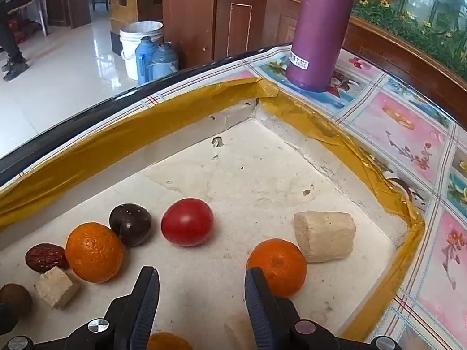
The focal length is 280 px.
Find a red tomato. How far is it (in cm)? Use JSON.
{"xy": [187, 222], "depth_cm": 16.1}
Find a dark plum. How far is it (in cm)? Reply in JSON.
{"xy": [131, 218], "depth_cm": 16.6}
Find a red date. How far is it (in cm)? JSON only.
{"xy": [46, 258], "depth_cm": 15.2}
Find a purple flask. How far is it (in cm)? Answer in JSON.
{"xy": [325, 11], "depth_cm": 23.5}
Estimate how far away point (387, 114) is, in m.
0.299
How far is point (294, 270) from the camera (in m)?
0.141
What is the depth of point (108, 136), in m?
0.176
